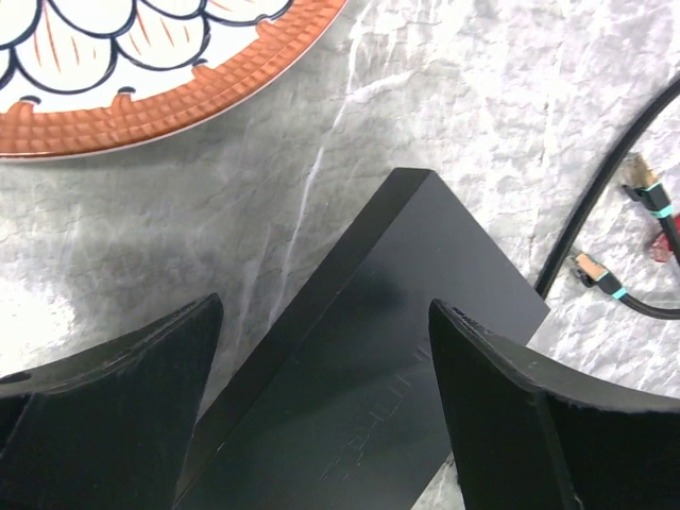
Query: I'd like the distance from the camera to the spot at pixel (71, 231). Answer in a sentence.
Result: The range from the camera to the spot at pixel (71, 231) is 12.9 centimetres.
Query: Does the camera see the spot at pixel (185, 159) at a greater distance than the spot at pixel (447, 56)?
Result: No
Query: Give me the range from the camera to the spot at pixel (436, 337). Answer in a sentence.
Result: In this image, the depth of the spot at pixel (436, 337) is roughly 13.6 centimetres.
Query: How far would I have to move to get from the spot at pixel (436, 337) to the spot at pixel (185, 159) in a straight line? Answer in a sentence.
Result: The Euclidean distance from the spot at pixel (436, 337) to the spot at pixel (185, 159) measures 10.2 centimetres.
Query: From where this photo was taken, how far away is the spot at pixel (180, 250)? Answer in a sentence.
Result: In this image, the depth of the spot at pixel (180, 250) is roughly 14.4 centimetres.
